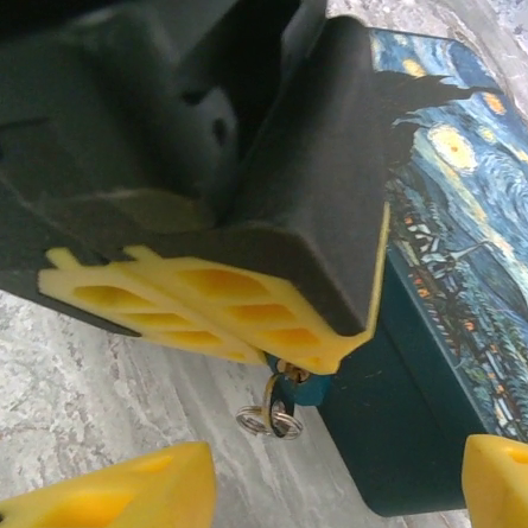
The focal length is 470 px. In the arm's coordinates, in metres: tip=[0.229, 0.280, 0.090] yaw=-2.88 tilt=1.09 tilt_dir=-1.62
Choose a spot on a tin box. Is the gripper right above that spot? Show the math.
Tin box: at (510, 261)
Spot straight below the gripper: (222, 506)
Error right in the image ≈ 0.070 m
Error up in the image ≈ 0.071 m
Image right, in the arm's axes = (cos(yaw), sin(yaw)) = (cos(-2.88), sin(-2.88)) = (-0.966, -0.259)
Image up, in the arm's axes = (-sin(yaw), cos(yaw)) = (0.259, -0.966)
Move = error right × image right + error up × image up = 0.070 × (-0.966, -0.259) + 0.071 × (0.259, -0.966) = (-0.049, -0.087) m
Goal = tip + move = (0.229, 0.280) + (-0.049, -0.087) = (0.180, 0.193) m
Length of the move = √((-0.049)² + (-0.087)²) = 0.100 m
Lined up (within 0.02 m)? 0.100 ≥ 0.02, so no
